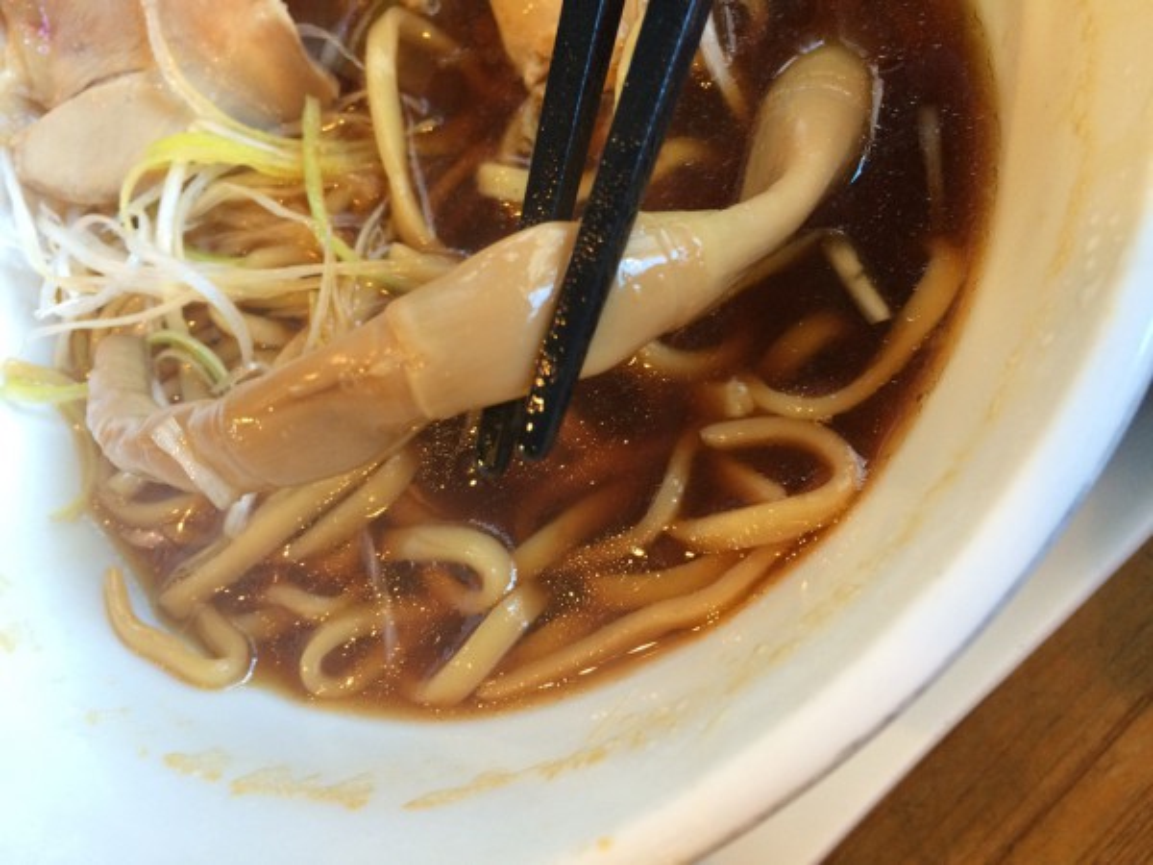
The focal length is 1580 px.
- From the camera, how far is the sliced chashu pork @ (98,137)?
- 0.302 m
